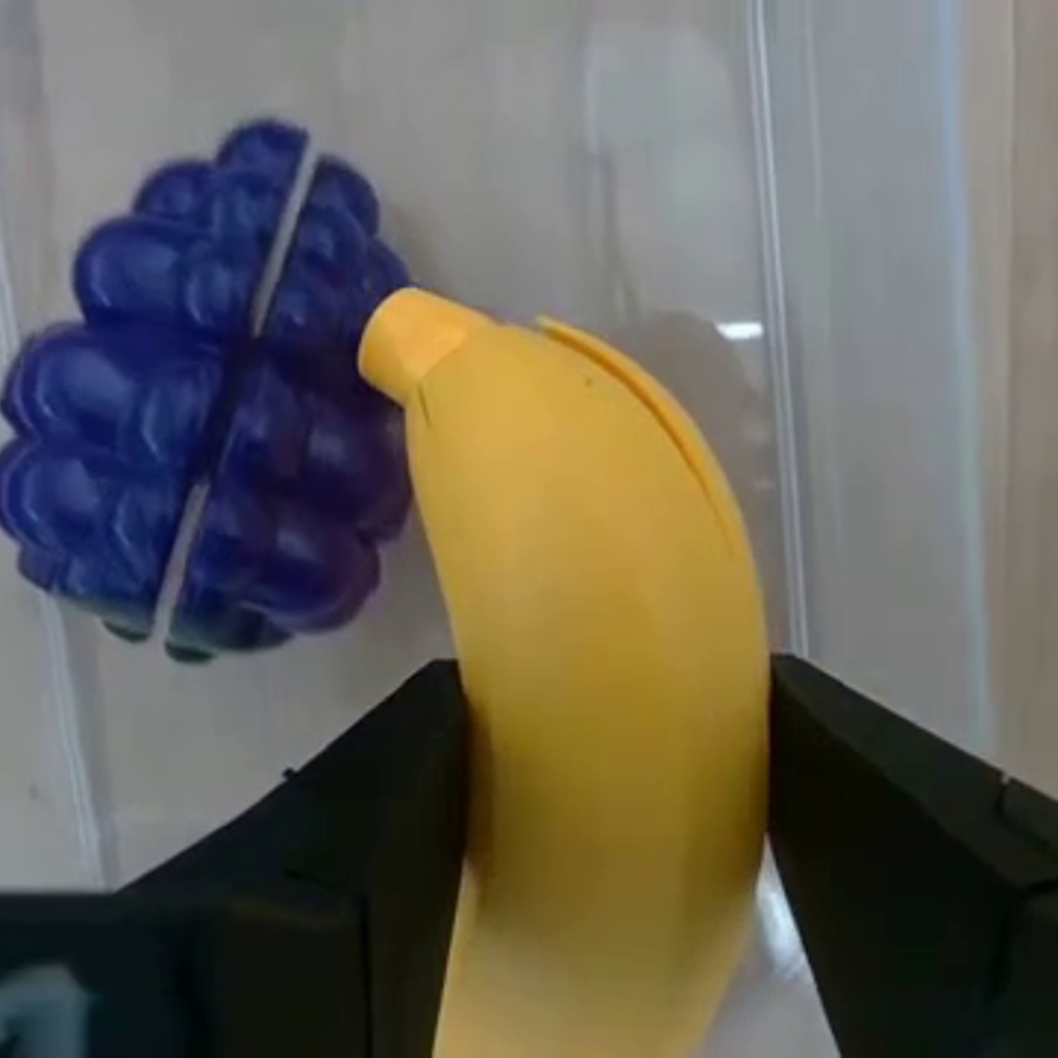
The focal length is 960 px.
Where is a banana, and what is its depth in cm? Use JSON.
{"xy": [583, 518], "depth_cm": 8.5}
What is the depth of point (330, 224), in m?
0.110
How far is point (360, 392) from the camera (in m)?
0.108
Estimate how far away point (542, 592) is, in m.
0.085
